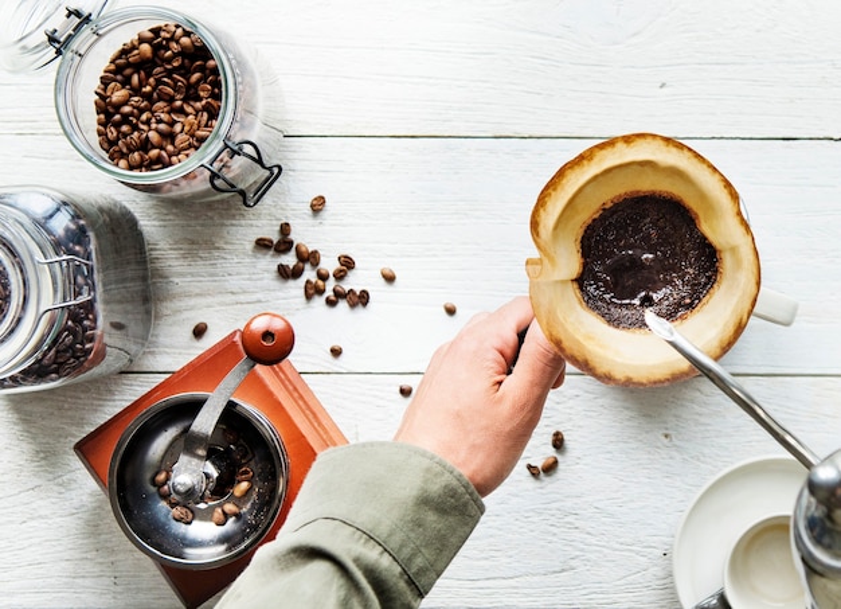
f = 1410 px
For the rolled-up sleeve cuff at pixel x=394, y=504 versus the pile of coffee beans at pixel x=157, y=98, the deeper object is the pile of coffee beans.
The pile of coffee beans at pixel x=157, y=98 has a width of 0.08m.
